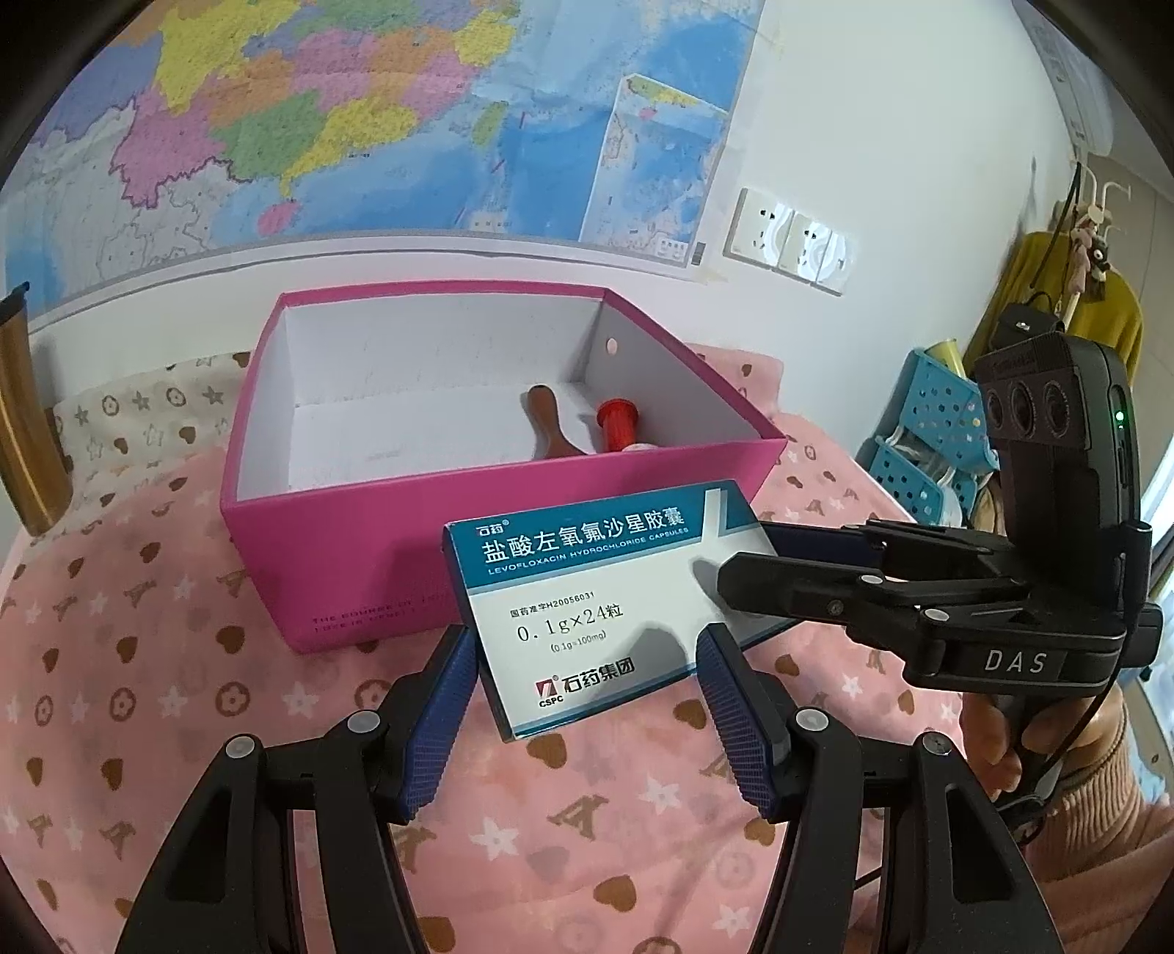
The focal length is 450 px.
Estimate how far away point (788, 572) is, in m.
0.12
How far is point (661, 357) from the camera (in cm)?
34.4
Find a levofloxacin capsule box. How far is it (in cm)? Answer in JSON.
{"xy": [588, 604], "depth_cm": 12.8}
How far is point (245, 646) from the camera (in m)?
0.18
